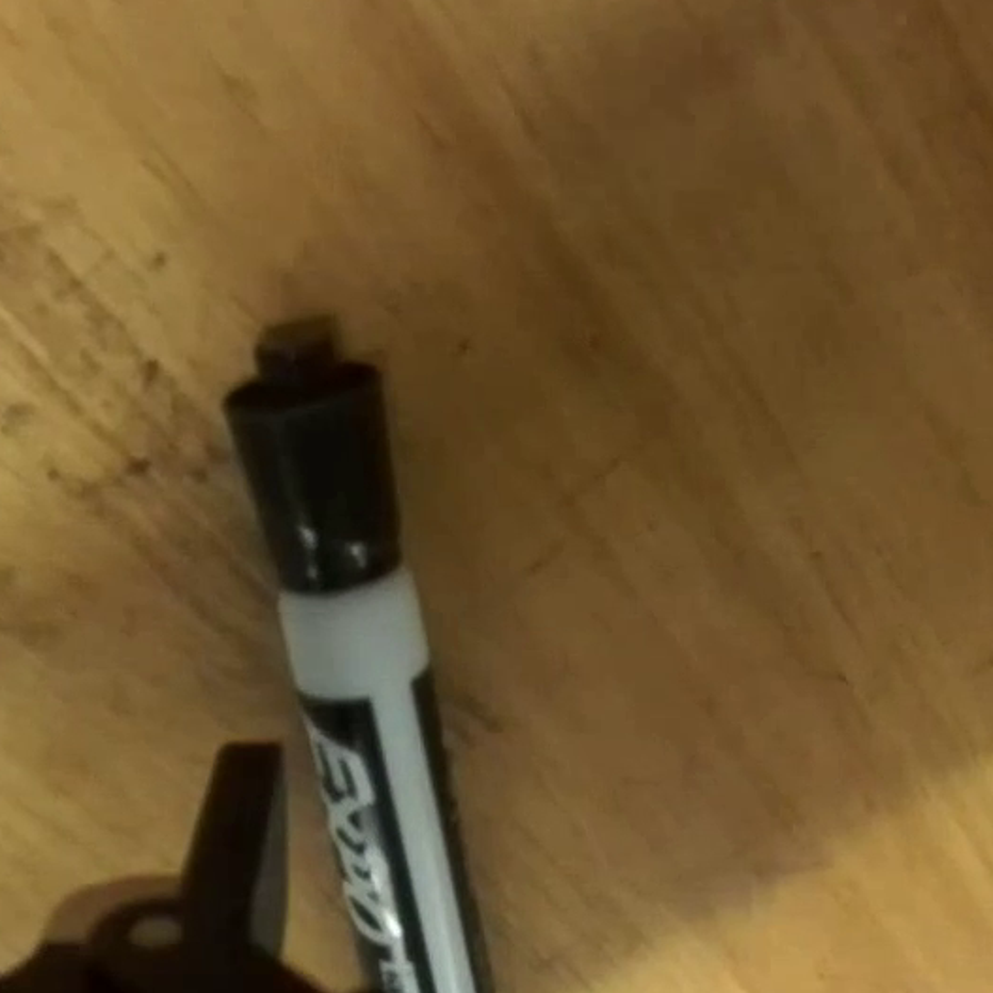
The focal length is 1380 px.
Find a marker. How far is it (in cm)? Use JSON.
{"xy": [306, 411], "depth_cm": 14.9}
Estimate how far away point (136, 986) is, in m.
0.108
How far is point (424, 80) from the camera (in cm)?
15.3
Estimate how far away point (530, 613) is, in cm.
18.0
